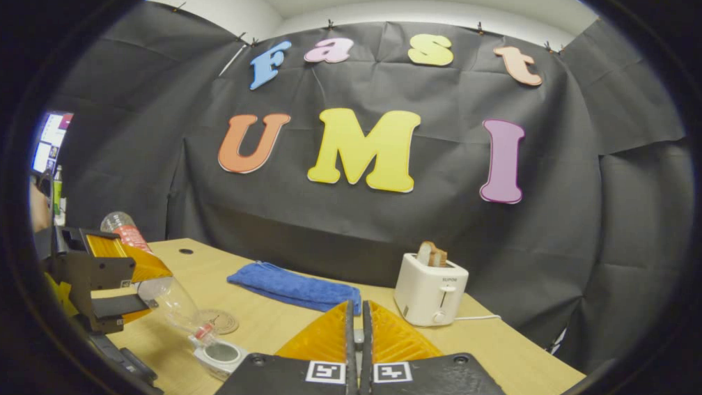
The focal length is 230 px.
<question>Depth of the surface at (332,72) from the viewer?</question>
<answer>~32.0 in</answer>
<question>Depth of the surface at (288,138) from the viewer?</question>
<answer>~31.8 in</answer>
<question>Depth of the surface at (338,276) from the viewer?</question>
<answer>~27.9 in</answer>
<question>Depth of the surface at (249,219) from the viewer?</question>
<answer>~30.1 in</answer>
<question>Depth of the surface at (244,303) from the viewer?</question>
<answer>~16.7 in</answer>
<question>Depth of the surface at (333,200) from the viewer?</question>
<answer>~28.5 in</answer>
